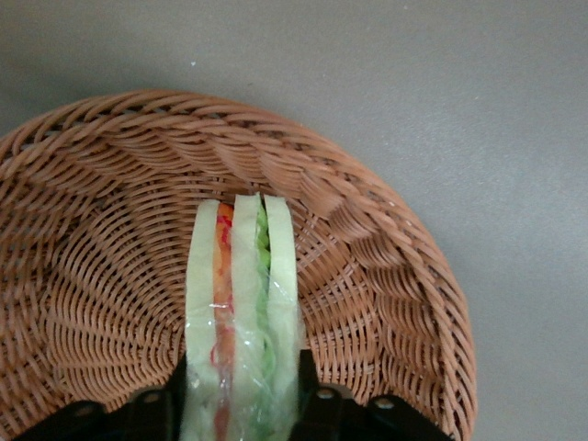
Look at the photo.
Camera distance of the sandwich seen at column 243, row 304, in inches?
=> 5.6 inches.
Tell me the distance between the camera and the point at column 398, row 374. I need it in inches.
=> 7.7 inches.
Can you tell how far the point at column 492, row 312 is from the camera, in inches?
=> 8.5 inches.
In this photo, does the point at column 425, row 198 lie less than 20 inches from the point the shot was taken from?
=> Yes.
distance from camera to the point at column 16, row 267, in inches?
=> 7.9 inches.
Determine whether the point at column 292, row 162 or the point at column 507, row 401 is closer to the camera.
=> The point at column 292, row 162.
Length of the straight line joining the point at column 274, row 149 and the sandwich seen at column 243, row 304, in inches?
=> 2.6 inches.
